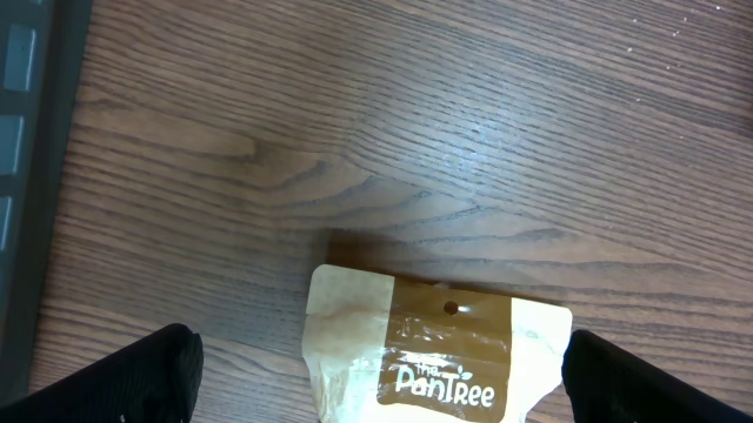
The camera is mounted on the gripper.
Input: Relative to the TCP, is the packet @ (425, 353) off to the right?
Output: yep
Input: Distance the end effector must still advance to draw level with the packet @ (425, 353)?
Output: 73 mm
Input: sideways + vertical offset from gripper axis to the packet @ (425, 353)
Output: 24 mm right, then 79 mm down
